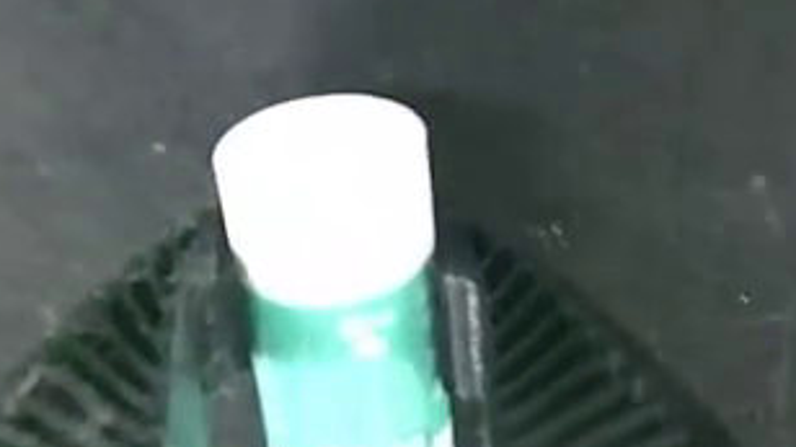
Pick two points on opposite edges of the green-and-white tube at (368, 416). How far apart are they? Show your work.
Physical span ≈ 2.0 cm
Opposite edges: (268, 427), (448, 409)
Span in the image = √((448 - 268)² + (427 - 409)²) = 181 px
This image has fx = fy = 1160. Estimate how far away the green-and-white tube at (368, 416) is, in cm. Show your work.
Depth = focal length · physical span / span in the image = 1160 · 2.0 / 181 = 12.8 cm
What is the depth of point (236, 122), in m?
0.13
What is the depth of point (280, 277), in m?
0.12
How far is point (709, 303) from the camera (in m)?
0.14
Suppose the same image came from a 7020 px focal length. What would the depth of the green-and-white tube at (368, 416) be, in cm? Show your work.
Depth = focal length · physical span / span in the image = 7020 · 2.0 / 181 = 77.6 cm
